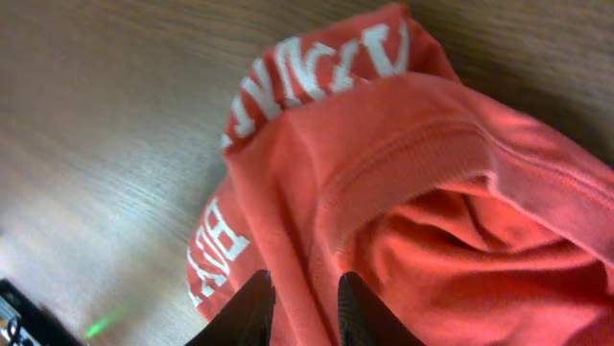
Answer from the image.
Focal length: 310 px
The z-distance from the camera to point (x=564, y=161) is 10.5 centimeters.
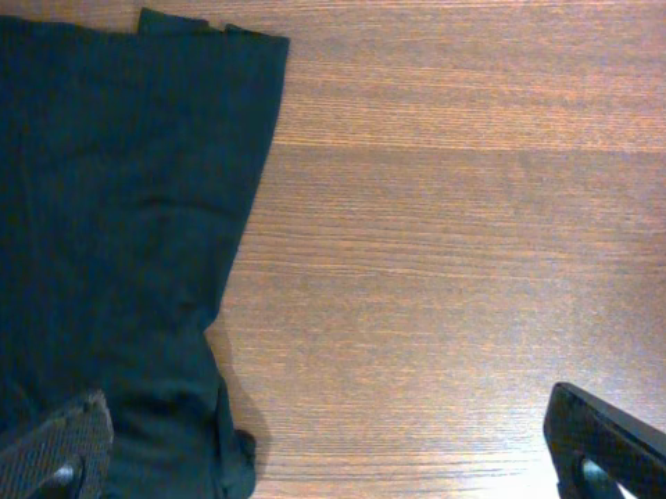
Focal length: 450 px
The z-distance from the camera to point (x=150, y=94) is 36.4 centimeters.
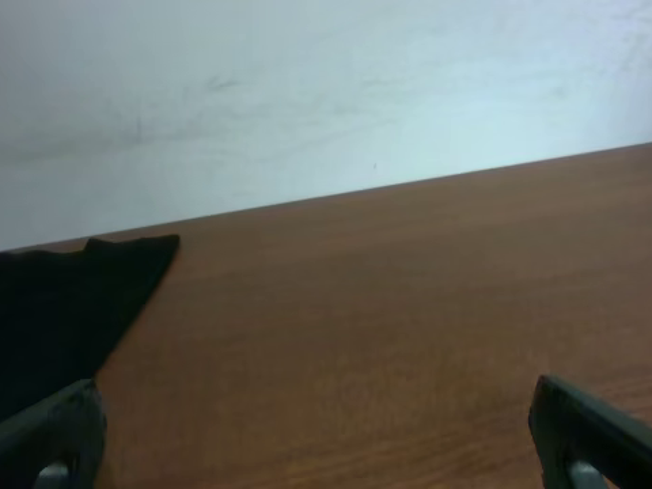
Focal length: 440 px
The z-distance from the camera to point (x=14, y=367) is 38.0 centimeters.
